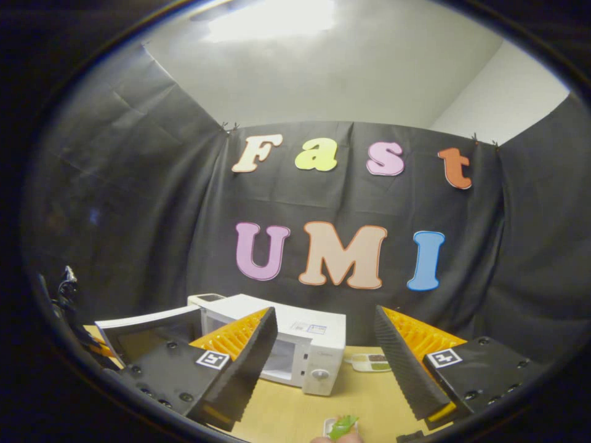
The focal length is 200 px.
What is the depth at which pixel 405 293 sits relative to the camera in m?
0.724

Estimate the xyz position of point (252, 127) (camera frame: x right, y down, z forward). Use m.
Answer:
(-0.339, -0.759, 1.256)

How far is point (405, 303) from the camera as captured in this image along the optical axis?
2.335 feet

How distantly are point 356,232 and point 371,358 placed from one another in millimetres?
657

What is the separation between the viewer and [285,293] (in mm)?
845

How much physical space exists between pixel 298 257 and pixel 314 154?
2.056ft

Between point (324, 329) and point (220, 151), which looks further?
point (220, 151)

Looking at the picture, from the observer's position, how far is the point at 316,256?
859 millimetres

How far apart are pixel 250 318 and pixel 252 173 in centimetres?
105.9

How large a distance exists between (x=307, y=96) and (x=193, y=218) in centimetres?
188.8

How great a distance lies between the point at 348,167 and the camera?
953 mm

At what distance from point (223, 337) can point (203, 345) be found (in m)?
0.017

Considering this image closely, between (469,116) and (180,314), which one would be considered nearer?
(180,314)

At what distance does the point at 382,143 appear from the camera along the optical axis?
3.148 feet

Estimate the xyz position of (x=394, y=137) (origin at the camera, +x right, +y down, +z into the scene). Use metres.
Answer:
(0.560, -0.571, 0.954)

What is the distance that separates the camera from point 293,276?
859 mm

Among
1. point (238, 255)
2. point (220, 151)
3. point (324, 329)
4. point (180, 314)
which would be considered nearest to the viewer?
point (180, 314)

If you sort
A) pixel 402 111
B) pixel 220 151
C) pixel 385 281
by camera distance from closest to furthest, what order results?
pixel 385 281 → pixel 220 151 → pixel 402 111

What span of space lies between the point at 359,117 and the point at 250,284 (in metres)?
2.352

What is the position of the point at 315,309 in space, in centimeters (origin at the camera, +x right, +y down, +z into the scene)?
(7.7, 44.5, 80.3)

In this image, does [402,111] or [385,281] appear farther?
[402,111]

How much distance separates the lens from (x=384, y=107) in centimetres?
179.3

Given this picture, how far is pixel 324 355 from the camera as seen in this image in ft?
1.158
